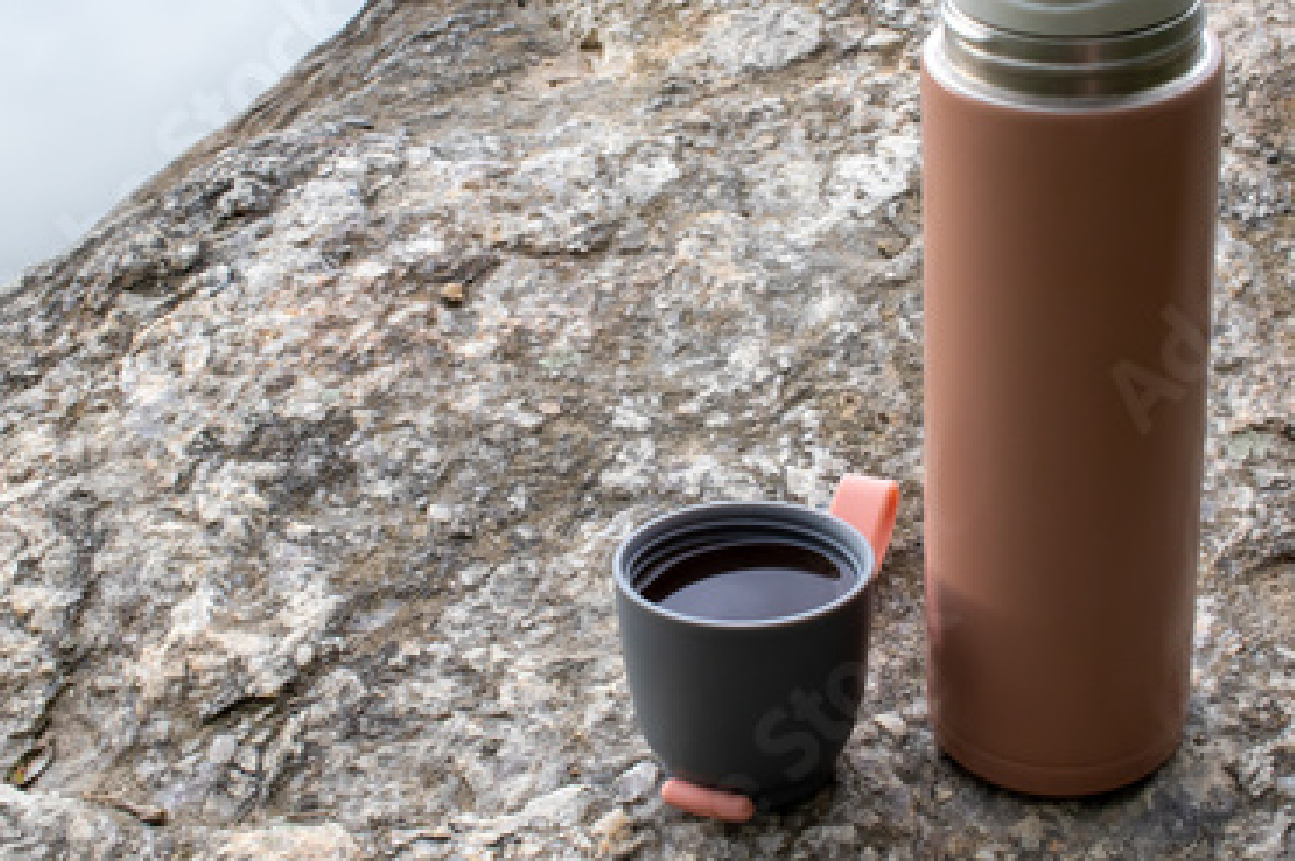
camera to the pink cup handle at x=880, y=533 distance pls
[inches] about 30.5 in
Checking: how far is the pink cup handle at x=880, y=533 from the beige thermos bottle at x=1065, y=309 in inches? about 5.3 in
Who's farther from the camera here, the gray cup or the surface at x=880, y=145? the surface at x=880, y=145
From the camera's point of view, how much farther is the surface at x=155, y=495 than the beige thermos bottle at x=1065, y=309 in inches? about 7.1 in
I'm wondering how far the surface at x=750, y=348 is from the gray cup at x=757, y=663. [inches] about 8.6 in
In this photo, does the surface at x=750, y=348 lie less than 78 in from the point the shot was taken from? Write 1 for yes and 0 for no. 1
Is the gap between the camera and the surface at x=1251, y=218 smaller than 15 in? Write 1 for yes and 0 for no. 0
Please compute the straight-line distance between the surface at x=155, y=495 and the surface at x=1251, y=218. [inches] about 13.8 in
